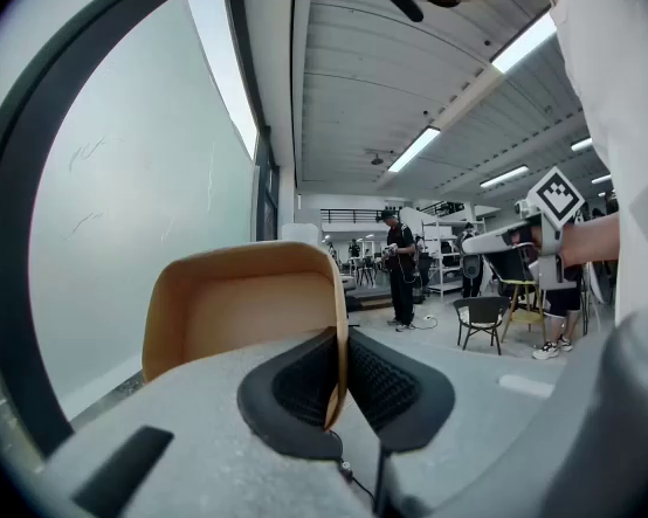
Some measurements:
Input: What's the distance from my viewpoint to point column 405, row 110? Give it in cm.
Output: 167.3 cm.
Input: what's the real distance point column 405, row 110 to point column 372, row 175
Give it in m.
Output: 2.123 m.
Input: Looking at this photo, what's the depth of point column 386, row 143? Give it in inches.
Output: 97.0 in.
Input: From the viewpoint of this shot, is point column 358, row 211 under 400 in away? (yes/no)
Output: Yes.
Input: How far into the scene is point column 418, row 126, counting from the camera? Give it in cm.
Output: 196.2 cm.
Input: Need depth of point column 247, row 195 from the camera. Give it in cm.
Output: 152.4 cm.
